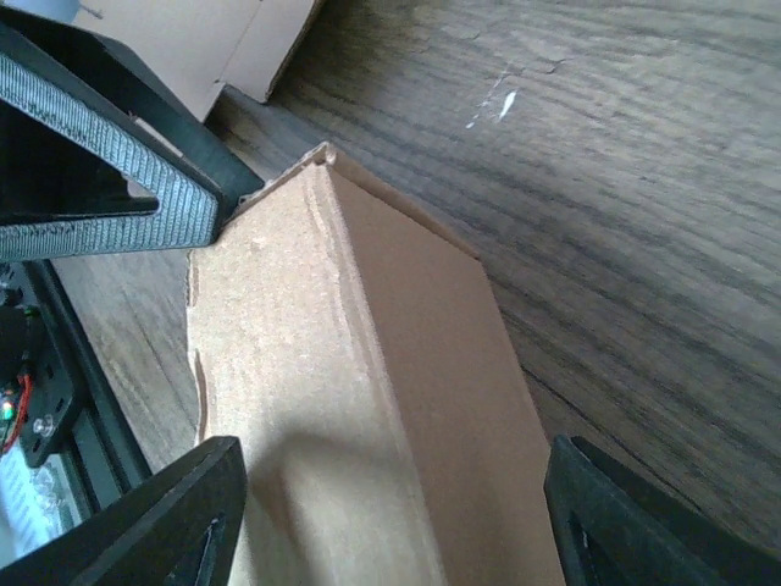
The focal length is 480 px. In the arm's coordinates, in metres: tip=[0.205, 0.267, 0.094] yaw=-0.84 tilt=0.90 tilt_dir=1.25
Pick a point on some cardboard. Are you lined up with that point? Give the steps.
Cardboard: pixel (350, 350)
Spot straight below the gripper: (396, 464)
Error right in the image ≈ -0.004 m
Error up in the image ≈ 0.022 m
Image right, in the arm's axes = (cos(yaw), sin(yaw)) = (cos(-0.84), sin(-0.84)) = (0.667, -0.745)
Image up, in the arm's axes = (-sin(yaw), cos(yaw)) = (0.745, 0.667)
Move = error right * image right + error up * image up = -0.004 * (0.667, -0.745) + 0.022 * (0.745, 0.667) = (0.014, 0.018) m
Goal = tip + move = (0.205, 0.267) + (0.014, 0.018) = (0.219, 0.285) m
Length of the move = sqrt(0.014^2 + 0.018^2) = 0.023 m
Lined up (within 0.02 m)? 0.023 >= 0.02, so no
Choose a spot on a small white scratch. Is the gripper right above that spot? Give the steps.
Small white scratch: pixel (510, 97)
Spot straight below the gripper: (396, 464)
Error right in the image ≈ 0.008 m
Error up in the image ≈ 0.142 m
Image right, in the arm's axes = (cos(yaw), sin(yaw)) = (cos(-0.84), sin(-0.84)) = (0.667, -0.745)
Image up, in the arm's axes = (-sin(yaw), cos(yaw)) = (0.745, 0.667)
Move = error right * image right + error up * image up = 0.008 * (0.667, -0.745) + 0.142 * (0.745, 0.667) = (0.111, 0.089) m
Goal = tip + move = (0.205, 0.267) + (0.111, 0.089) = (0.316, 0.356) m
Length of the move = sqrt(0.111^2 + 0.089^2) = 0.142 m
Lined up (within 0.02 m)? 0.142 >= 0.02, so no
